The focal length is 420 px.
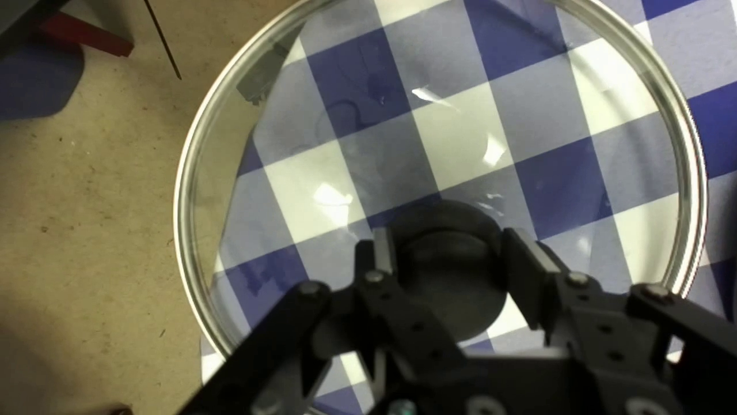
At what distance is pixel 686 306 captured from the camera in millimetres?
113

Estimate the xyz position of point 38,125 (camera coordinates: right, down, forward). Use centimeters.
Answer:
(-81.2, -20.2, 103.6)

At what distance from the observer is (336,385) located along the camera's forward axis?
9.67 inches

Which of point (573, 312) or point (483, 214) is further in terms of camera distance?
point (483, 214)

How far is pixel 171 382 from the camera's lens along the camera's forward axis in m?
1.140

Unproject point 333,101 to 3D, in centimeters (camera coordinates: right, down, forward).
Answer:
(-1.9, -5.5, 21.8)

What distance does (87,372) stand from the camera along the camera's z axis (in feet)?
3.736

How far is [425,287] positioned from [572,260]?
0.115m

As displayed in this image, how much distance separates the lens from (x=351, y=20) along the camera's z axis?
0.212 metres

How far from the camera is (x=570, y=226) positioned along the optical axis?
22.5 cm

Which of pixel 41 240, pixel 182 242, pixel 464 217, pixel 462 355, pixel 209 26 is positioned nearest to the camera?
pixel 462 355

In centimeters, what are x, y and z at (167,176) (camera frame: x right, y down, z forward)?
(-50.4, -7.7, 105.0)

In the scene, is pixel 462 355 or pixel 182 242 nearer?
pixel 462 355

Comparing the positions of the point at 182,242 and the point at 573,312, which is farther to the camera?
the point at 182,242

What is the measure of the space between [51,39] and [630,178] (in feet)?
3.837

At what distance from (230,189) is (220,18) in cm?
90.8

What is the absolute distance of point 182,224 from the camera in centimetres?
20.2

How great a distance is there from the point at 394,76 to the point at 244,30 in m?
0.895

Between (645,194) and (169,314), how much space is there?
3.773 feet

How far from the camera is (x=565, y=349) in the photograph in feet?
0.344

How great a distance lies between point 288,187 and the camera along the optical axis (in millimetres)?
227

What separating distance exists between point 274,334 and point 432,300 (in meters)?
0.072

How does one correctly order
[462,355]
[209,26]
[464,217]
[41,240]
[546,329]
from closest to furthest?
1. [462,355]
2. [546,329]
3. [464,217]
4. [209,26]
5. [41,240]
